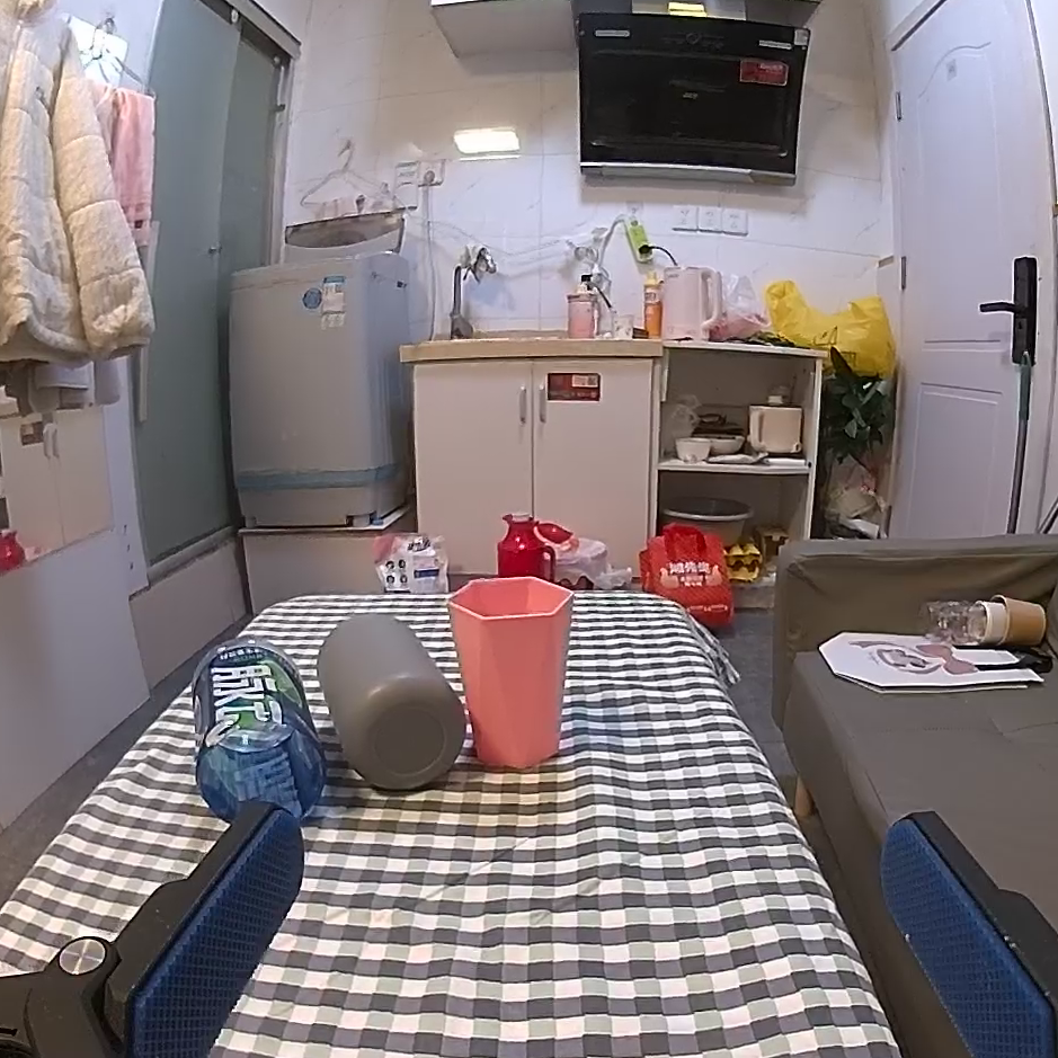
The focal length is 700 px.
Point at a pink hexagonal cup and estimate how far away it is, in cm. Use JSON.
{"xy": [513, 628], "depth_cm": 35.6}
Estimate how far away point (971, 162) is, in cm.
137.3
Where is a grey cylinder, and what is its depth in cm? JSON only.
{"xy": [400, 719], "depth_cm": 34.7}
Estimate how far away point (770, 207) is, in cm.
206.5
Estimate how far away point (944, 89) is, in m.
1.399
